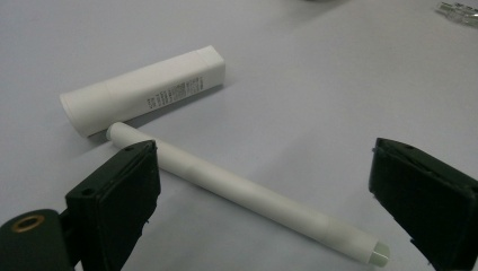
Question: How wide is the white tube located at [123, 97], for grasping purposes? [millimetres] Format: JSON
Answer: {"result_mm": 23}

Question: Please tell me how long the white tube located at [123, 97] is. [millimetres] Format: JSON
Answer: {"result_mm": 88}

Question: Between the white stick-like marker located at [316, 225] and the white tube located at [123, 97], how far is it? [millimetres] Format: JSON
Answer: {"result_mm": 114}

